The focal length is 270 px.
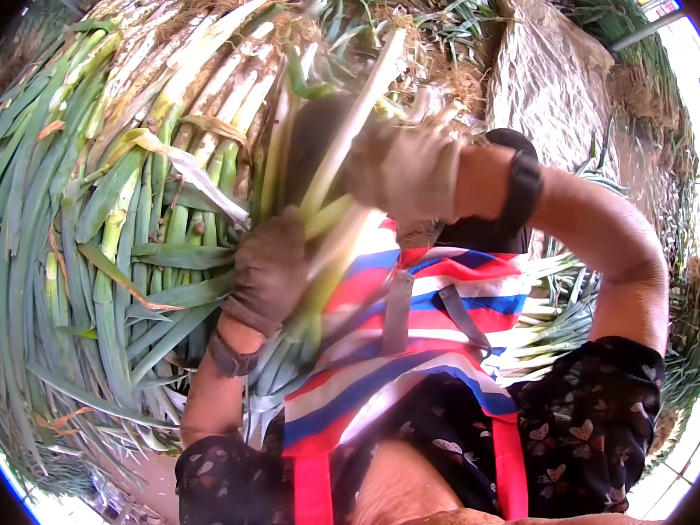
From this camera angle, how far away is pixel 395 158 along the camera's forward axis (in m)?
0.20

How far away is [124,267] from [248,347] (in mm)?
192

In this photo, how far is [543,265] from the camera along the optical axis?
82.4 cm

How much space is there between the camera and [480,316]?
1.138 ft

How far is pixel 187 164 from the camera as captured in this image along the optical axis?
27.1 cm

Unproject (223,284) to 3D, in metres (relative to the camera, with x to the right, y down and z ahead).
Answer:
(-0.151, 0.028, 0.297)

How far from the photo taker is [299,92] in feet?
1.19

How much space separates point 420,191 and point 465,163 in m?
0.04

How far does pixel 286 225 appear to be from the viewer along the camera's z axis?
296 millimetres

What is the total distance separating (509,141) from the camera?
1.079ft

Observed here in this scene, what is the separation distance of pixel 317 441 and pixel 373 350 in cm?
14.8

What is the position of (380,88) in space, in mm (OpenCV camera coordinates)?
(39, -224, 292)

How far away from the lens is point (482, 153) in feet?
0.59

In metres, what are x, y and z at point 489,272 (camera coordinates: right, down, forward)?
(0.199, 0.016, 0.349)

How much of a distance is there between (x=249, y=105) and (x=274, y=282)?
0.28m

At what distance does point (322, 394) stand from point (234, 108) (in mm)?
389

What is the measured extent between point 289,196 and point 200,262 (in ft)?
0.57

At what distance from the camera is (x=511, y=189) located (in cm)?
17.5
